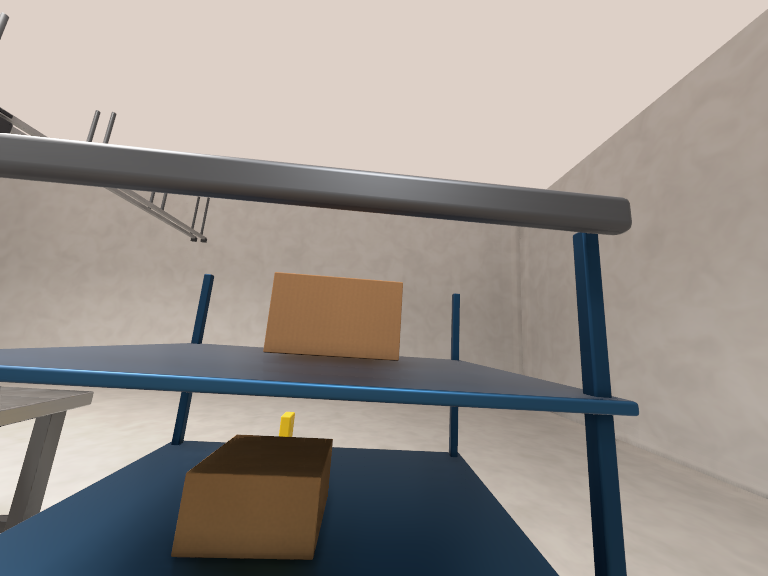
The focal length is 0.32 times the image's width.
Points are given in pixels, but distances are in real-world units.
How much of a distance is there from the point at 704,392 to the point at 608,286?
170.6 centimetres

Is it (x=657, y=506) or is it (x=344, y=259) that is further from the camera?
(x=344, y=259)

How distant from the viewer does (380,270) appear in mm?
6390

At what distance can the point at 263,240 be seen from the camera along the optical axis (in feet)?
20.74

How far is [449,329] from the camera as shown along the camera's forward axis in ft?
20.52

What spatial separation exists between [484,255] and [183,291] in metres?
7.00

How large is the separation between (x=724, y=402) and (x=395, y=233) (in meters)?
5.57

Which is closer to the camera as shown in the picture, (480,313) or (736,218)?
(736,218)

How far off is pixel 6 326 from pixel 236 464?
915.8cm

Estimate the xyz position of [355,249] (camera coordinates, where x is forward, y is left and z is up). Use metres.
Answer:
(6.439, 0.679, 0.918)

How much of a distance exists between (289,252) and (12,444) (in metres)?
4.61

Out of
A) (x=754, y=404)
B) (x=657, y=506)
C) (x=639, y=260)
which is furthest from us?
(x=639, y=260)

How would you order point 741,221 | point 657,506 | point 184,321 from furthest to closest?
point 184,321
point 741,221
point 657,506

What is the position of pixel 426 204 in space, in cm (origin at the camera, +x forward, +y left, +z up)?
(33.0, -5.2, 10.2)

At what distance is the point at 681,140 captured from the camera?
3.32 m

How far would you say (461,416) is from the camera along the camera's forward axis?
4.47 metres

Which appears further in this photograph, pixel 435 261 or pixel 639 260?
pixel 435 261

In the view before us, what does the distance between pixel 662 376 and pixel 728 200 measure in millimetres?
2073

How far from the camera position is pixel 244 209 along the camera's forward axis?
6423mm

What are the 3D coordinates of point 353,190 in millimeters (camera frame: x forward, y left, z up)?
(325, 37, 117)

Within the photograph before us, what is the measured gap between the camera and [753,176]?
8.722 ft

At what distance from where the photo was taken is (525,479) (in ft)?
8.10

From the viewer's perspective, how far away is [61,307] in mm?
5748
